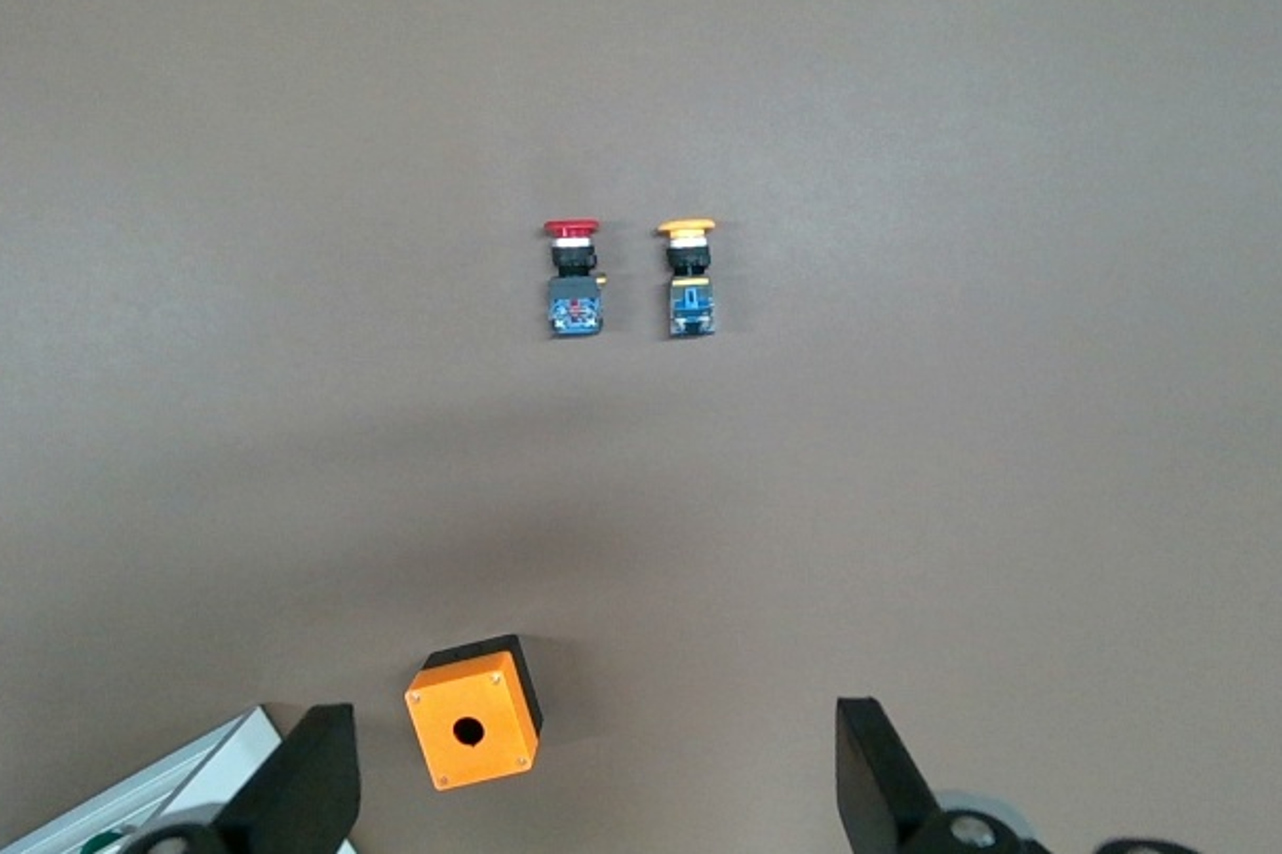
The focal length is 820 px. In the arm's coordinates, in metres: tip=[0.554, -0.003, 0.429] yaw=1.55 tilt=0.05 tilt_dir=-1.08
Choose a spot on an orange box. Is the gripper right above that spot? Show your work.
Orange box: pixel (469, 701)
Going straight down, the gripper lands at: (653, 418)
Error right in the picture ≈ -0.129 m
Error up in the picture ≈ -0.190 m
Picture right, in the arm's axes = (cos(yaw), sin(yaw)) = (cos(1.55), sin(1.55)) = (0.021, 1.000)
Picture up, in the arm's axes = (-sin(yaw), cos(yaw)) = (-1.000, 0.021)
Move = error right × picture right + error up × picture up = -0.129 × (0.021, 1.000) + (-0.190) × (-1.000, 0.021) = (0.187, -0.133) m
Goal = tip + move = (0.554, -0.003) + (0.187, -0.133) = (0.741, -0.136) m
Length of the move = √(0.187² + (-0.133)²) = 0.229 m
Lined up (within 0.02 m)? 0.229 ≥ 0.02, so no
